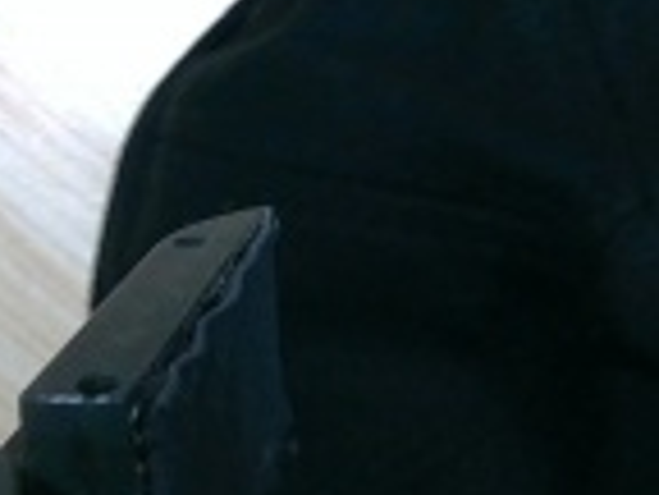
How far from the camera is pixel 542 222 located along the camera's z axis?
0.185m

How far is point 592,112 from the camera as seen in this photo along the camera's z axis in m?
0.185

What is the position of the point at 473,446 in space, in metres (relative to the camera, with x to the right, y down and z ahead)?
(0.026, 0.036, 0.178)

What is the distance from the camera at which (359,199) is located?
0.188m

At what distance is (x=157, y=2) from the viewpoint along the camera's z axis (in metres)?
0.233

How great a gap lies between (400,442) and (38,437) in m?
0.113

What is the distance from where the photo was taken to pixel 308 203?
0.189 metres

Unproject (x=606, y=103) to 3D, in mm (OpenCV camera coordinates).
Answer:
(53, -28, 184)

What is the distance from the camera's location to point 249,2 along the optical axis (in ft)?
0.728

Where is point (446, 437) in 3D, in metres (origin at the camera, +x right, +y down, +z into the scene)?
(0.021, 0.034, 0.179)

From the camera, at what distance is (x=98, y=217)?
226 mm

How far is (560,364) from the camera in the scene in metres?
0.182

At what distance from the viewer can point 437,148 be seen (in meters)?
0.188
